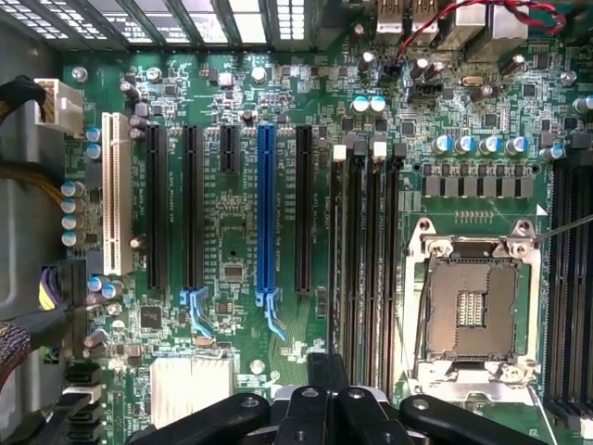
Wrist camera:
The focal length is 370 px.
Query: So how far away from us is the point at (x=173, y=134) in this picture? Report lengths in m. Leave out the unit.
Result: 0.206
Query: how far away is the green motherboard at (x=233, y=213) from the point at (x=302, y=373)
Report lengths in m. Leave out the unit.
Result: 0.101
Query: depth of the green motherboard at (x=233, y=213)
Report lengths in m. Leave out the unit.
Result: 0.208
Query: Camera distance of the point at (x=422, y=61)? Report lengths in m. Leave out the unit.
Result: 0.191
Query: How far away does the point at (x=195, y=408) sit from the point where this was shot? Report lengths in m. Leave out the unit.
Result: 0.204
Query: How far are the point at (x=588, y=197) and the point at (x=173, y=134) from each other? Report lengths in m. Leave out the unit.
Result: 0.235
